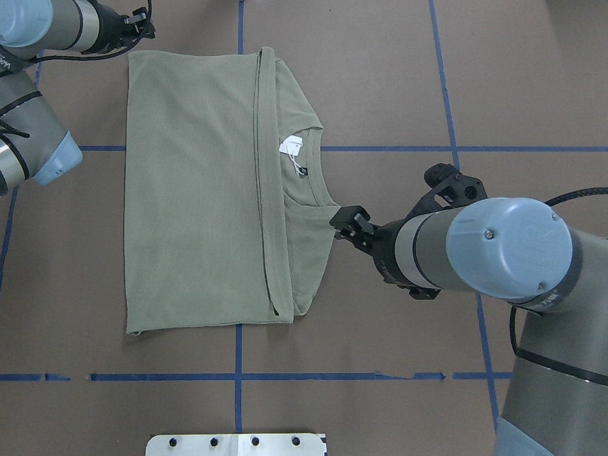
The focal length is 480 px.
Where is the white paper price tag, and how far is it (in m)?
(291, 146), 0.897 m
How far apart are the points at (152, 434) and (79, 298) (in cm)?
24.4
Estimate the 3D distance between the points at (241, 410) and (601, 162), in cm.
78.6
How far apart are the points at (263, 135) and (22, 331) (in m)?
0.526
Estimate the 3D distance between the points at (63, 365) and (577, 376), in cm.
68.1
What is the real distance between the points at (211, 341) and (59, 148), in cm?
37.5
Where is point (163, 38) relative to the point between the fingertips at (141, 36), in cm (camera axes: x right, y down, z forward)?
1.8, -3.9, 12.0
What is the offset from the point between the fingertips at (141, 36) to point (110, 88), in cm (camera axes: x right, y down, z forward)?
-7.8, 7.3, 7.6
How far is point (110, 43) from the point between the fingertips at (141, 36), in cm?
15.5
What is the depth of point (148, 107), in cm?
91.0
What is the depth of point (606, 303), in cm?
38.4
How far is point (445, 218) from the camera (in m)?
0.421
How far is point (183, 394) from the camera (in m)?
0.746
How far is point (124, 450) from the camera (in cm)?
71.8
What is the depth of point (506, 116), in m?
0.931
